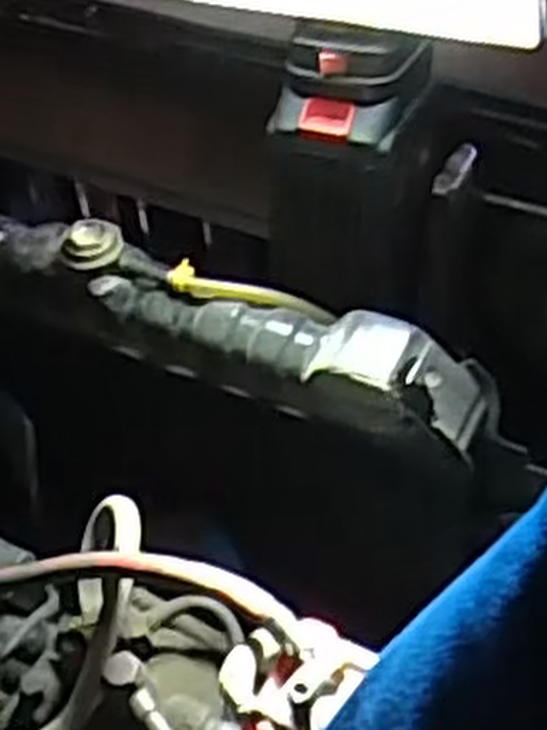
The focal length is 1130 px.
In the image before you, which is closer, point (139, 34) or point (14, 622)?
point (14, 622)

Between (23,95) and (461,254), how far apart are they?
375 millimetres

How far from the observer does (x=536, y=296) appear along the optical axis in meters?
0.768

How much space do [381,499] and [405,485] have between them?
0.020 metres

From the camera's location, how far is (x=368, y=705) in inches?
12.34

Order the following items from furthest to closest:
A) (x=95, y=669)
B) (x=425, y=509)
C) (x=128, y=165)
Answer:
(x=128, y=165), (x=425, y=509), (x=95, y=669)

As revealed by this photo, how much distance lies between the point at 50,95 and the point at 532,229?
15.24 inches

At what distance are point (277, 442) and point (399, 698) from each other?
39.4 centimetres

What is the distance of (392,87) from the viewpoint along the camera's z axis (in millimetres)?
619

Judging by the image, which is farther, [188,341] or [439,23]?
[188,341]

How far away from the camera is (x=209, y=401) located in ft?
2.256

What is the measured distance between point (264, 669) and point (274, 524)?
0.212m

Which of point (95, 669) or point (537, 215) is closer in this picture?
point (95, 669)

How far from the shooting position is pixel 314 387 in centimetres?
65.0

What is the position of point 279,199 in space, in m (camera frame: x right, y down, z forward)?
(0.004, -0.105, 0.716)

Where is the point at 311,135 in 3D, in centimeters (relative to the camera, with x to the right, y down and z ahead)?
(2.1, -12.7, 62.4)

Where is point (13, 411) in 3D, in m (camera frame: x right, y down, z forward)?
(-0.175, 0.031, 0.763)

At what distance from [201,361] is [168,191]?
0.647 feet

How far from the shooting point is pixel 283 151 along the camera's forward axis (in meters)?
0.645

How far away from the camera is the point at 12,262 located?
728 millimetres

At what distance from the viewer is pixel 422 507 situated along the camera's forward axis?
71.8cm

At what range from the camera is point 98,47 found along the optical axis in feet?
2.802

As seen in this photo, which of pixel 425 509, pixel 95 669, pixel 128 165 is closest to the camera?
pixel 95 669
